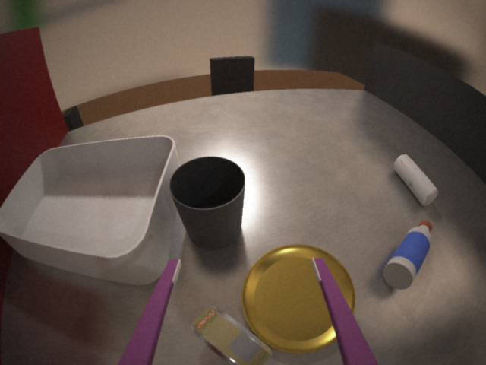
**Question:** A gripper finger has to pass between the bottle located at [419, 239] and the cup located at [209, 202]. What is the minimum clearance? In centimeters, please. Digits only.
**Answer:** 23

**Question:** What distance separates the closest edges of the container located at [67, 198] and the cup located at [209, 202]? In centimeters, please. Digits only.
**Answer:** 2

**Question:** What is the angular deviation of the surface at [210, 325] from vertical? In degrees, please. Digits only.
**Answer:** 60

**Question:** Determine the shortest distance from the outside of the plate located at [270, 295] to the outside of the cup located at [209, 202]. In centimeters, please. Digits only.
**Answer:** 5

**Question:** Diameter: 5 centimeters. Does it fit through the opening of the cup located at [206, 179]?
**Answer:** Yep

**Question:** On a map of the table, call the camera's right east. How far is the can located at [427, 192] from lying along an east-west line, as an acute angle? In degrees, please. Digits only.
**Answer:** 81

